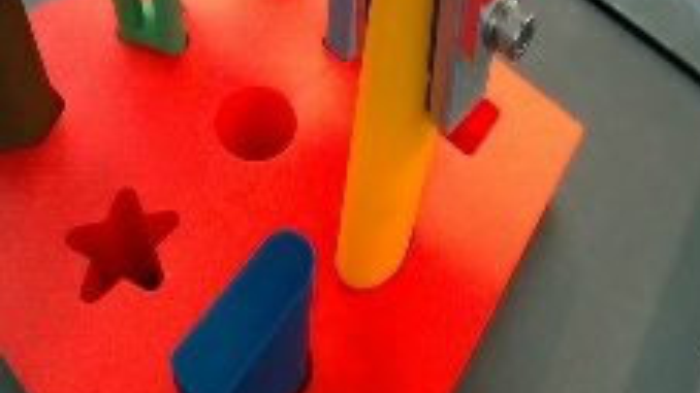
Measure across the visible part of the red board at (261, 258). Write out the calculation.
Physical size ~ 17.4 cm
Edge pixels: (45, 146), (463, 363)
Size in the image = sqrt((463 - 45)**2 + (363 - 146)**2) = 471 px
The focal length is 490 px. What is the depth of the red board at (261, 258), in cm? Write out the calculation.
Depth = focal length * physical size / size in the image = 490 * 17.4 / 471 = 18.1 cm
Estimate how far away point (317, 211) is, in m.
0.20
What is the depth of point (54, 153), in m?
0.19
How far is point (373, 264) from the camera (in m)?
0.18
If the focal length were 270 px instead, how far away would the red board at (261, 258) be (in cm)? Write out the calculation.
Depth = focal length * physical size / size in the image = 270 * 17.4 / 471 = 10.0 cm
